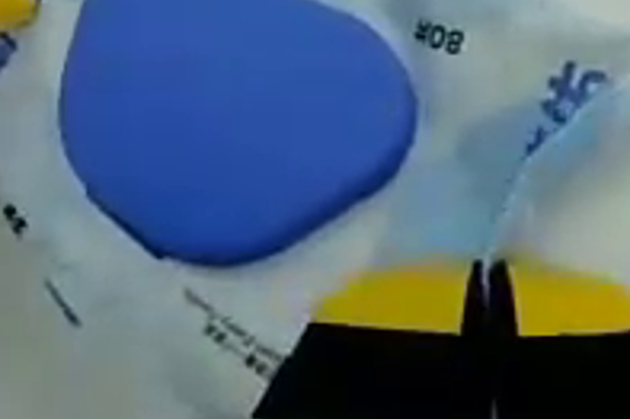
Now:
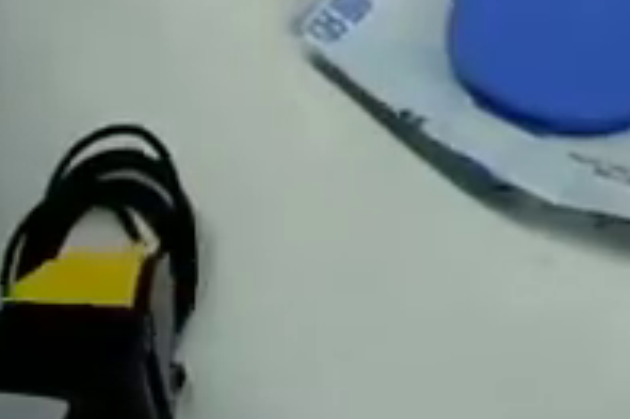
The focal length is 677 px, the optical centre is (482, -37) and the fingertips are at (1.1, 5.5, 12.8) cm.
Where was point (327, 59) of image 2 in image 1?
out of view
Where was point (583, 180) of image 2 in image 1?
[189, 346]
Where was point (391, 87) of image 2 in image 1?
[11, 168]
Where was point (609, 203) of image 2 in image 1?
[214, 390]
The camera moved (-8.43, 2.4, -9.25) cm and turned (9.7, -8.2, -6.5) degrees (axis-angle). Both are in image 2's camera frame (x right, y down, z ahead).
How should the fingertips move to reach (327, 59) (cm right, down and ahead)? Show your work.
Same point in image 1: out of view, so can't triangulate
Depth ≈ 26.8 cm
Right of the camera ≈ -6.3 cm
Down from the camera ≈ 3.9 cm
Offset = (right, down, depth) - fingertips = (-6.3, 3.9, 26.8) - (1.1, 5.5, 12.8) = (-7.4, -1.6, 14.0) cm
Between the fingers? no
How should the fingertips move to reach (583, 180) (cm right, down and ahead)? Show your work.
Same point in image 1: (189, 346)
Lens distortion: too large to triangulate
Depth ≈ 20.2 cm
Right of the camera ≈ 3.2 cm
Down from the camera ≈ 6.8 cm
Offset = (right, down, depth) - fingertips = (3.2, 6.8, 20.2) - (1.1, 5.5, 12.8) = (2.1, 1.3, 7.4) cm
Between the fingers? no
